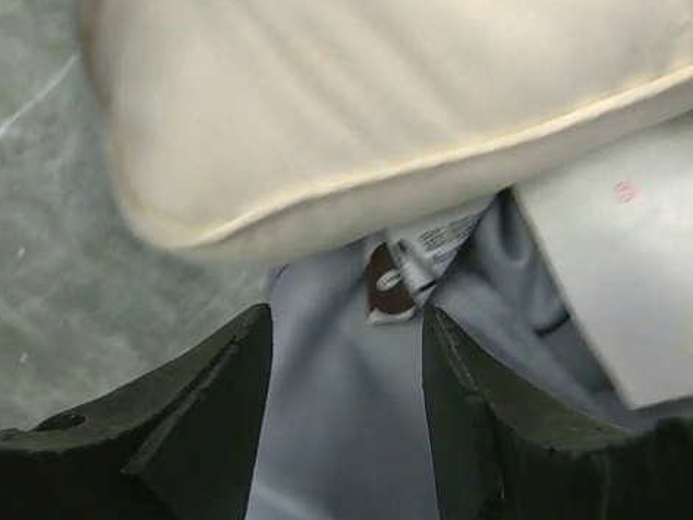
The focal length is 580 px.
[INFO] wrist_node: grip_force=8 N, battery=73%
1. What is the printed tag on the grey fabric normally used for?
A tag like that normally gives information about the fabric item, such as its brand or care instructions.
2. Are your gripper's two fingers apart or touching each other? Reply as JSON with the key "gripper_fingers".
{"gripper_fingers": "apart"}
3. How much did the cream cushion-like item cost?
I can't tell what it cost from the photo.
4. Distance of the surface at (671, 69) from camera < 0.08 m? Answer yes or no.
No
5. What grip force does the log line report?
The log line reports a grip force of 8 N.
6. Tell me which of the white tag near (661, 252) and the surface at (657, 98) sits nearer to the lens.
surface at (657, 98)
